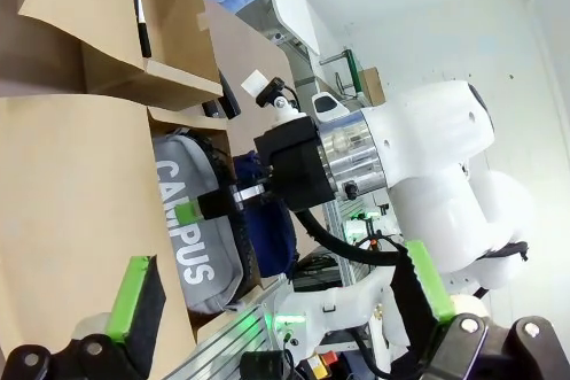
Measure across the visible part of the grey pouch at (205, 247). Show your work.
Actual size ≈ 20.1 cm
Endpoints: (180, 134), (220, 311)
Size in the image = √((220 − 180)² + (311 − 134)²) = 181 px
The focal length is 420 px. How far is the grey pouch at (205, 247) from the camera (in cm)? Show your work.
Distance = focal length × actual size / size in the image = 420 × 20.1 / 181 = 46.6 cm
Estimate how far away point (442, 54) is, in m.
3.125
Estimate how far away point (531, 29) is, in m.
2.829
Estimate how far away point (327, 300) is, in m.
1.009
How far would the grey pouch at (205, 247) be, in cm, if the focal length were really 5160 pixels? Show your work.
Distance = focal length × actual size / size in the image = 5160 × 20.1 / 181 = 573.0 cm
